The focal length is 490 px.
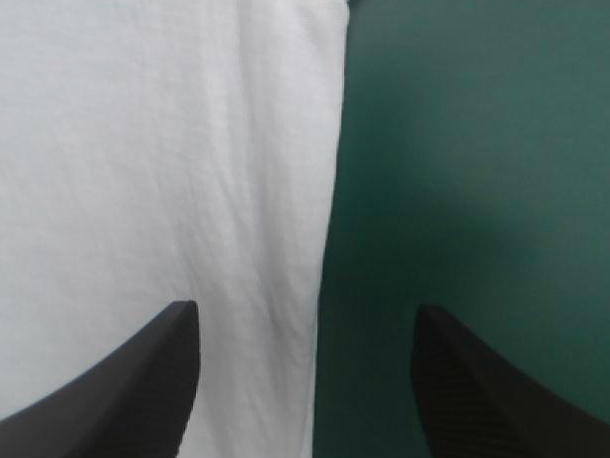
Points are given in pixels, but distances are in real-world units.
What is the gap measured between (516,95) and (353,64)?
4.4 cm

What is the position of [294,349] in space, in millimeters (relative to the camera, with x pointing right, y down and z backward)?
(-3, 38, -156)

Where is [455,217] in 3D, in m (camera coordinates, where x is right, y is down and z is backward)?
(0.043, -0.003, -0.141)

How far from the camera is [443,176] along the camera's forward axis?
13.8 centimetres

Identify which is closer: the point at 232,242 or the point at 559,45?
the point at 559,45

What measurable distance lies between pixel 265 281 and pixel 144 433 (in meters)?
0.069

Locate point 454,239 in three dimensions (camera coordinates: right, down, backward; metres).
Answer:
(0.043, 0.003, -0.142)

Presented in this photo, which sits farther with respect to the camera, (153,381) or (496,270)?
(496,270)

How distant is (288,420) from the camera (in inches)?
6.41

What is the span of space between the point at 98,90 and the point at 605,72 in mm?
138

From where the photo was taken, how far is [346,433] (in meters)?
0.162

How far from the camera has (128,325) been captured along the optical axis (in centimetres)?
16.0

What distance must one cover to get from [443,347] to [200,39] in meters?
0.102

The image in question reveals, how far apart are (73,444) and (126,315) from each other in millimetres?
98

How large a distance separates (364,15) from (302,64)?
21 millimetres

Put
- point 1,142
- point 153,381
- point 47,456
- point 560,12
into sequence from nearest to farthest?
point 47,456
point 153,381
point 560,12
point 1,142

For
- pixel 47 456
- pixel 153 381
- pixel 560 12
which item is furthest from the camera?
pixel 560 12

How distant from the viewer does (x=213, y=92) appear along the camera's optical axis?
13.9cm

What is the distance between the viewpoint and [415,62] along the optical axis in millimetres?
132

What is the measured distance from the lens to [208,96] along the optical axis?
140mm

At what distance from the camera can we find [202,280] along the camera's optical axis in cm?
15.4

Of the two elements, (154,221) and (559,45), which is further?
(154,221)

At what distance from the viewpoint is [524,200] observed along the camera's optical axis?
137 mm
